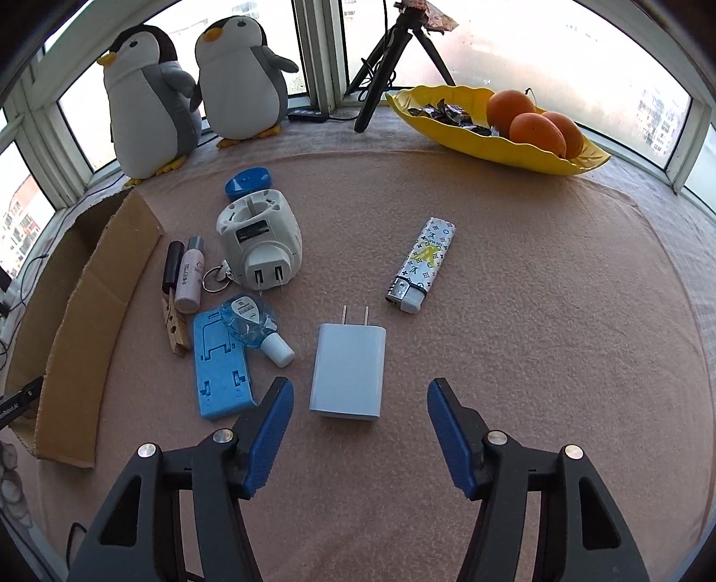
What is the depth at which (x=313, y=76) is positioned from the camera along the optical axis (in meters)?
0.304

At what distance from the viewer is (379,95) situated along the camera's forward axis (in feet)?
0.884

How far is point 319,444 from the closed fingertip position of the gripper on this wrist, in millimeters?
41

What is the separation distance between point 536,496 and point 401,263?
0.176m

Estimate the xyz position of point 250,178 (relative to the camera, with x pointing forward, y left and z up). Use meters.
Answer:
(0.242, 0.110, 0.134)

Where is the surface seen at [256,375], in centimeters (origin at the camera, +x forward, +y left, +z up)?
(15.5, 6.2, -3.9)

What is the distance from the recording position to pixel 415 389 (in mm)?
146

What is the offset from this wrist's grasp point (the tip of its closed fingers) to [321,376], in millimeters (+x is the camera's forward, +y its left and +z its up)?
(2, 20, 5)

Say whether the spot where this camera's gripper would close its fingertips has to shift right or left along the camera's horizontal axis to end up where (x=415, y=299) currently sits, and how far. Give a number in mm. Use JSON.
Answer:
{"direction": "right", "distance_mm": 32}

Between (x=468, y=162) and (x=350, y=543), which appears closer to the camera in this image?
(x=350, y=543)

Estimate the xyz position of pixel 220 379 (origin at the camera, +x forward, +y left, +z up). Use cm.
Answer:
(14.8, 8.3, -4.1)

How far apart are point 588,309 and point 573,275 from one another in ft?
0.107

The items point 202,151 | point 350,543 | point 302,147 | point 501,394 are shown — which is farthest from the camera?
point 202,151

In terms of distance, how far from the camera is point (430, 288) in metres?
0.178

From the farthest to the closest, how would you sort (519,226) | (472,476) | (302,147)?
(302,147) > (519,226) > (472,476)

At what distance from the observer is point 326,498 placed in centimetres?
11.9

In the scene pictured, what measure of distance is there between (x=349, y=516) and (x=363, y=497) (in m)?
0.013

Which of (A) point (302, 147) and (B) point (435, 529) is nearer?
(B) point (435, 529)

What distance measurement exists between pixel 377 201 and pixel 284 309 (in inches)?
4.81

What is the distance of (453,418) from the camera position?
0.270ft

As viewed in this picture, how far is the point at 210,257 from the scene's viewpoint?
0.207m

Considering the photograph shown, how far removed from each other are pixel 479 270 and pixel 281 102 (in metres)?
0.347

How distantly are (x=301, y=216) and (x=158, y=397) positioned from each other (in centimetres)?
18.2

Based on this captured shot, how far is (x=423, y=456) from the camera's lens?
0.127m

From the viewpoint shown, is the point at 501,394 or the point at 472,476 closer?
the point at 472,476

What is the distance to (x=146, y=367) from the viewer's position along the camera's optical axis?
160mm

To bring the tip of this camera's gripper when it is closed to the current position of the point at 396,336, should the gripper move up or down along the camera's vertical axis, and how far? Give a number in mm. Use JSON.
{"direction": "up", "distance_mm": 21}
